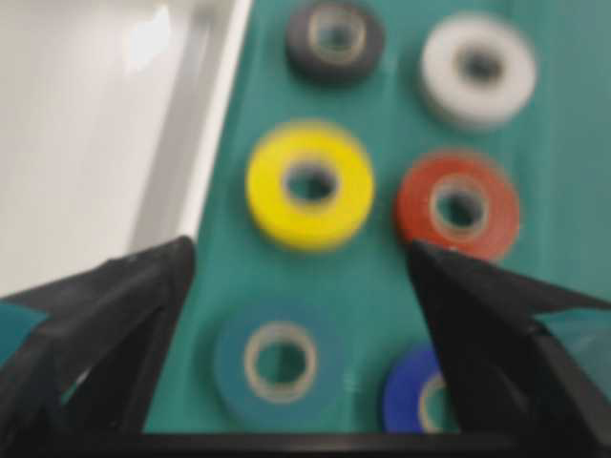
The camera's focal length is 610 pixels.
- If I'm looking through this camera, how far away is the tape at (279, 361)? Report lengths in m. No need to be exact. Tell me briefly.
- Looking through the camera, the tape at (279, 361) is about 0.35m away.
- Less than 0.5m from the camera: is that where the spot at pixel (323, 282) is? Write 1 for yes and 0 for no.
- 1
